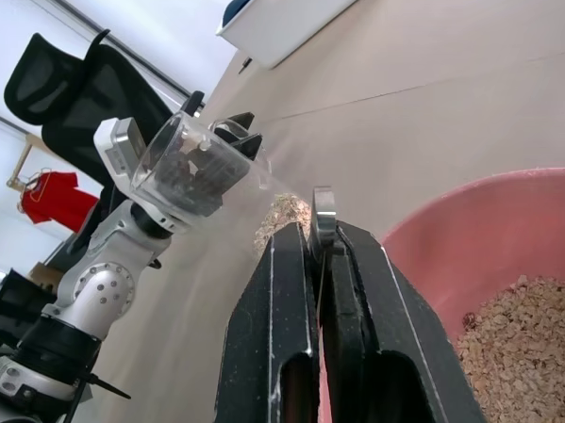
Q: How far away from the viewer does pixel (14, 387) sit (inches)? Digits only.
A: 11.1
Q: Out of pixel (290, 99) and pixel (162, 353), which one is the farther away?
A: pixel (290, 99)
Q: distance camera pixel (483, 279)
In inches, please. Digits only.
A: 6.1
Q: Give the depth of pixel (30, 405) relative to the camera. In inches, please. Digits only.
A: 11.2
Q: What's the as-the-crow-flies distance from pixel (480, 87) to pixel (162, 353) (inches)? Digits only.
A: 13.6
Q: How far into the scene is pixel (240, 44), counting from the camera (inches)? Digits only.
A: 19.7
